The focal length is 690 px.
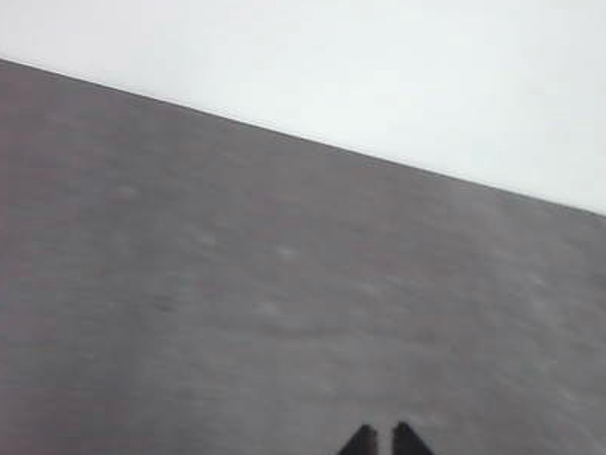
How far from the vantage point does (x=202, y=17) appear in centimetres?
67.2

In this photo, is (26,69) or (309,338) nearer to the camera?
(309,338)

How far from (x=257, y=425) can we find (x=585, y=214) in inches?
22.60

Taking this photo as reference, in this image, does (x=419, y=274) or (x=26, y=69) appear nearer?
(x=419, y=274)

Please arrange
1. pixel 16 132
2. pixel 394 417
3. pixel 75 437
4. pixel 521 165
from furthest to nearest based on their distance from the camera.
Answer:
1. pixel 521 165
2. pixel 16 132
3. pixel 394 417
4. pixel 75 437

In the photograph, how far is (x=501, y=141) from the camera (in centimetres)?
78.1

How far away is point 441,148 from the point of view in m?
0.78

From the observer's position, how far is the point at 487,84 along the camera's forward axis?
0.74m

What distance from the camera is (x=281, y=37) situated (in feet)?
2.26

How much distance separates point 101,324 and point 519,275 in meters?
0.41

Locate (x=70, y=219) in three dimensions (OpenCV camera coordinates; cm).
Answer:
(-17.3, -0.5, 55.1)

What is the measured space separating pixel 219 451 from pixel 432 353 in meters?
0.20

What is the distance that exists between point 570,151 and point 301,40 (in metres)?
0.34

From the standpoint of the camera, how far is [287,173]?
699mm

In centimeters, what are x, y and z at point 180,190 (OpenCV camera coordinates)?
(-10.4, -3.2, 62.1)

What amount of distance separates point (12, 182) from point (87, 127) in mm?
108

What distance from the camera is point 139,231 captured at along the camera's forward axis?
56.3 centimetres

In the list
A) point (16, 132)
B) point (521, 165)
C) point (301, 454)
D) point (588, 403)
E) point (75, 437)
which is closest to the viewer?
point (75, 437)

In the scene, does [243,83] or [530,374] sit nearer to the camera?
[530,374]

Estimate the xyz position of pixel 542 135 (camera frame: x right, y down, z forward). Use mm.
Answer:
(275, -107, 781)

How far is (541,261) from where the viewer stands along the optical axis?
72.0 cm

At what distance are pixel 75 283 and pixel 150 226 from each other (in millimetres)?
89

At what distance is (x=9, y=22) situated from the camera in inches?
26.10
